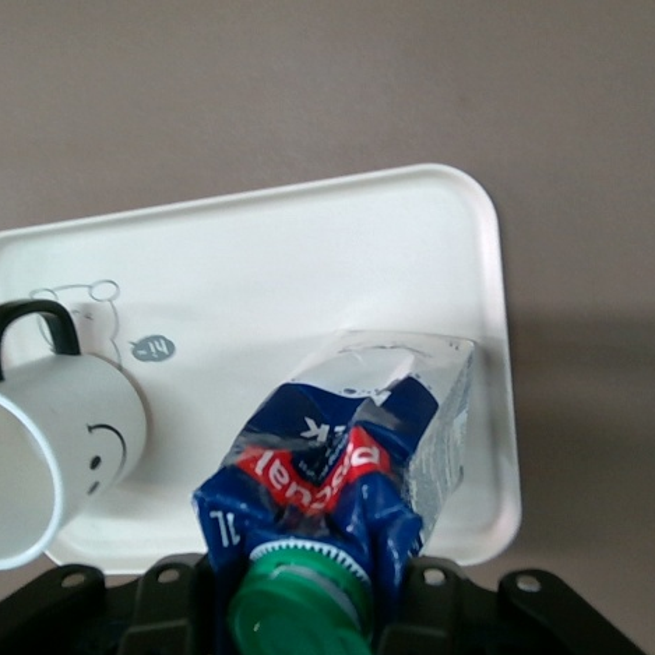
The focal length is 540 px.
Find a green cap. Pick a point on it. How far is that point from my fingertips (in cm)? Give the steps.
Where the fingertips would meet: pixel (319, 534), depth: about 16.4 cm
Green cap: pixel (303, 615), depth: about 10.5 cm
Ahead = object depth - fingertip depth = 10.5 - 16.4 = -5.9 cm
Right of the fingertips: about 0.1 cm
Down from the fingertips: about -0.6 cm
Distance = sqrt(ahead^2 + right^2 + down^2) = sqrt((-5.9)^2 + 0.1^2 + (-0.6)^2) = 5.9 cm
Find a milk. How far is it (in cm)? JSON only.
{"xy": [337, 461], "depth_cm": 13.2}
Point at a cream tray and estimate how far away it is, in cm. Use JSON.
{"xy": [323, 250], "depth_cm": 29.2}
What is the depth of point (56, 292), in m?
0.322
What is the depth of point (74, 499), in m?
0.259
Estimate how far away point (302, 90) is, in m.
0.280
